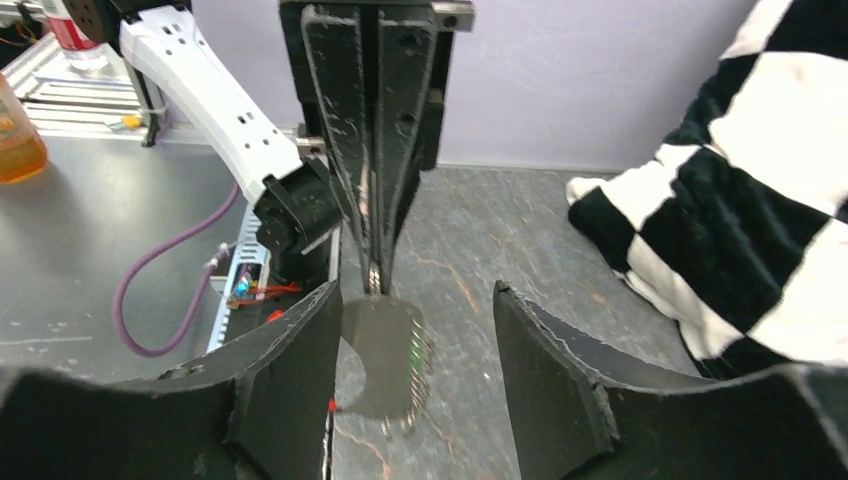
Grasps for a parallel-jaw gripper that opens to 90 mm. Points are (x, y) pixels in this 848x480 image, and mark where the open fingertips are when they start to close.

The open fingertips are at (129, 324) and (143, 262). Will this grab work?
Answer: No

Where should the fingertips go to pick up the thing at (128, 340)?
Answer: [[105, 275], [150, 305]]

